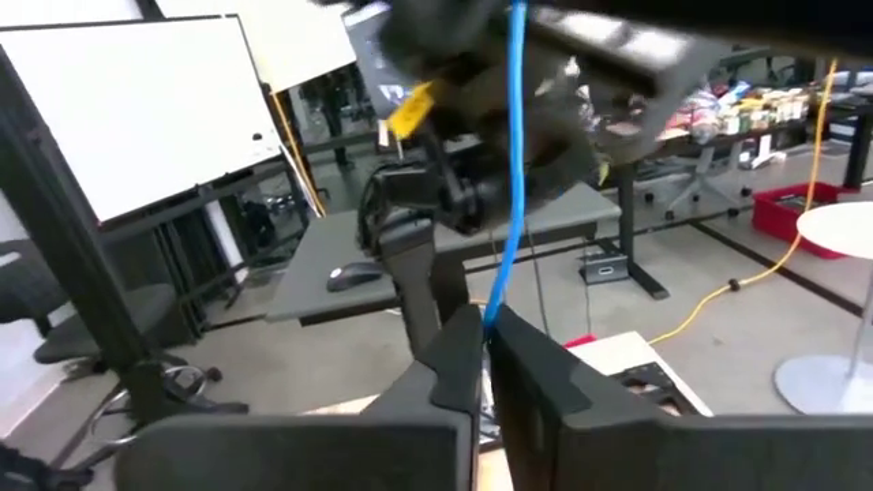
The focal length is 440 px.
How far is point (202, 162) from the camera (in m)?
2.601
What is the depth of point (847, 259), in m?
2.237
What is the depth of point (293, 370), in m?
2.246
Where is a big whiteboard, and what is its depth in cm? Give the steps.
Position in the image: (143, 87)
Edge pixels: (49, 127), (247, 53)
Size in the image = sqrt((247 - 49)^2 + (127 - 53)^2) = 211 px
True size: about 114.1 cm
Depth = focal length * true size / size in the image = 440 * 114.1 / 211 = 237.9 cm
